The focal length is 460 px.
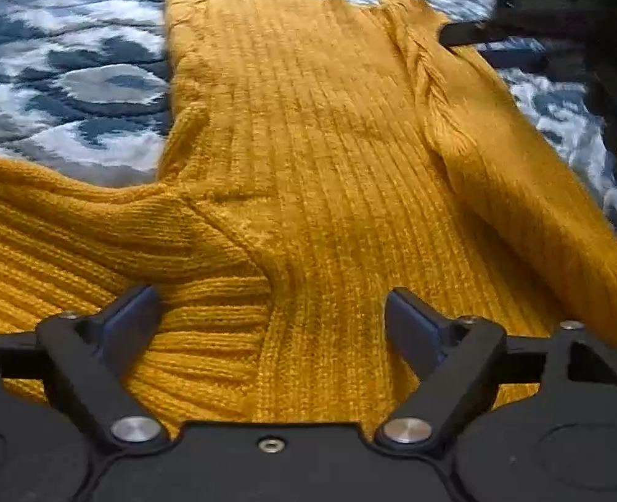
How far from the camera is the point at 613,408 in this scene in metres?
0.063

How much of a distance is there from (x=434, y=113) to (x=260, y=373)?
17.5 cm

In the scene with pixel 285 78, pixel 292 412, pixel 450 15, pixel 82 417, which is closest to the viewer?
pixel 82 417

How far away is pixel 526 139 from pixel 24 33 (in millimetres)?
301

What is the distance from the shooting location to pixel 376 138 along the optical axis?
22.4 centimetres

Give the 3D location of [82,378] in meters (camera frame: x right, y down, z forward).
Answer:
(-0.039, 0.023, 0.071)

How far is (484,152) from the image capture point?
0.667 ft

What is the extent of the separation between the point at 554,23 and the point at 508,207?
10.9cm

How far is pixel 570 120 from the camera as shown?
1.150ft

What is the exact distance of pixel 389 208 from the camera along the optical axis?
19.2 centimetres

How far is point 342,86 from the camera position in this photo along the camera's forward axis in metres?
0.246

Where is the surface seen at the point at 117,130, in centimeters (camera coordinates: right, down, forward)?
(-8.4, -5.2, 18.5)

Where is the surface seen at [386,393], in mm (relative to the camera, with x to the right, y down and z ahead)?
(25, 46, 143)

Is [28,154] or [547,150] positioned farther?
[547,150]

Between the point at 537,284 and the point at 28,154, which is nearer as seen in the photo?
the point at 28,154

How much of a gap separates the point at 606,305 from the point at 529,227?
5.1cm

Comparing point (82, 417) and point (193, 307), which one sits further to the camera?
point (193, 307)

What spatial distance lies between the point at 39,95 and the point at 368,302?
0.177m

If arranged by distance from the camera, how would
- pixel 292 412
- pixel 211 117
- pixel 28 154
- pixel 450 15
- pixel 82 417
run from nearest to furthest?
pixel 82 417 → pixel 292 412 → pixel 28 154 → pixel 211 117 → pixel 450 15

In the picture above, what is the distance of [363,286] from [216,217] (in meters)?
0.058

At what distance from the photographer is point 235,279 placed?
0.149m

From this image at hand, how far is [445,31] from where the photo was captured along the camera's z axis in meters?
0.251

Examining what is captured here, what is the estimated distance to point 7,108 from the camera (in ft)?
0.564
